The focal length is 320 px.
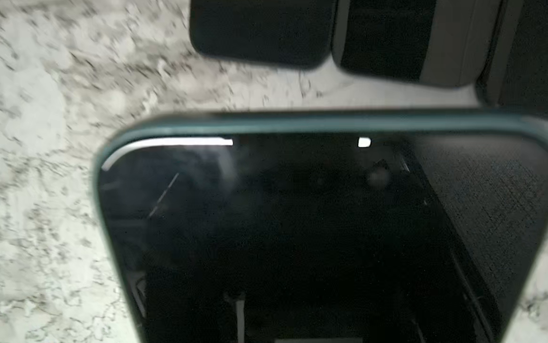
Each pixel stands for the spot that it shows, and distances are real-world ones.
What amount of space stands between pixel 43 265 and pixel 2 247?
2.9cm

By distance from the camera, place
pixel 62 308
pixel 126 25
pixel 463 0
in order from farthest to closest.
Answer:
pixel 62 308, pixel 126 25, pixel 463 0

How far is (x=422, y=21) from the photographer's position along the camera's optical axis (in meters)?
0.147

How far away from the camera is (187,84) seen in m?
0.178

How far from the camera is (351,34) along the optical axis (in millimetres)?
153

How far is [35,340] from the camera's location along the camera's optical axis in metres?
0.214

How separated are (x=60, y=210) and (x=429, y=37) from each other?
0.725 ft

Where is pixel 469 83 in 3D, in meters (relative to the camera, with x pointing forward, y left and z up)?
(0.146, -0.091, 0.038)

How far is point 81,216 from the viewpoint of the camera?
0.648 feet

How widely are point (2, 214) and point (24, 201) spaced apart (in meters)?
0.018

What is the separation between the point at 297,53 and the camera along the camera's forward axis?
159 millimetres

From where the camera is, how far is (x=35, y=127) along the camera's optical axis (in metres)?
0.197

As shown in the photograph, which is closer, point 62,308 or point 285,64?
point 285,64

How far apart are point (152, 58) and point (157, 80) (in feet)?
0.035

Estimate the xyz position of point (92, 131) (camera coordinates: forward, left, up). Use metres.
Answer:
(0.191, 0.102, 0.020)

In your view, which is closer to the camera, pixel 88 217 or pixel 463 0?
pixel 463 0

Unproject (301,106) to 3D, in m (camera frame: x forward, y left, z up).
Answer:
(0.168, -0.014, 0.031)

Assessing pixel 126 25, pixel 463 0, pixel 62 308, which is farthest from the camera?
pixel 62 308

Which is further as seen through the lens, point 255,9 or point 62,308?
point 62,308

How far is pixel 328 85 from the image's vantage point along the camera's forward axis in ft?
0.539

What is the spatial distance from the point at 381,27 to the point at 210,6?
82mm

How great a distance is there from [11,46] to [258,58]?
0.142 m

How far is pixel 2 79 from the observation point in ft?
0.648
